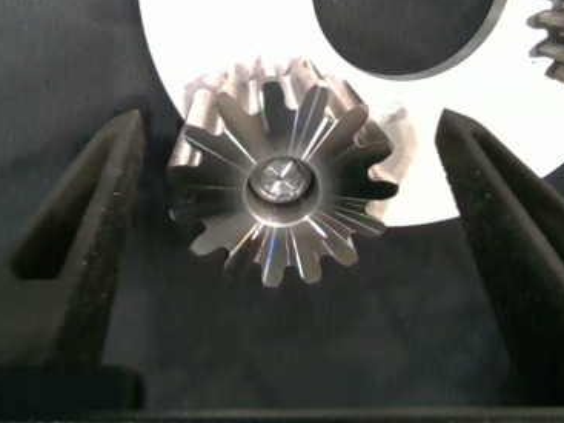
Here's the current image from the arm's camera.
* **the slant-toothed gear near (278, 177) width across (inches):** 1.7
